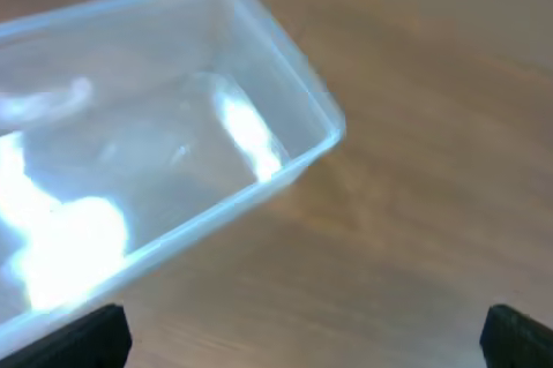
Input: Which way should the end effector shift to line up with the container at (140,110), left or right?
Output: Left.
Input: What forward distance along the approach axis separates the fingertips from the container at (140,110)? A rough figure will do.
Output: 0.29 meters.
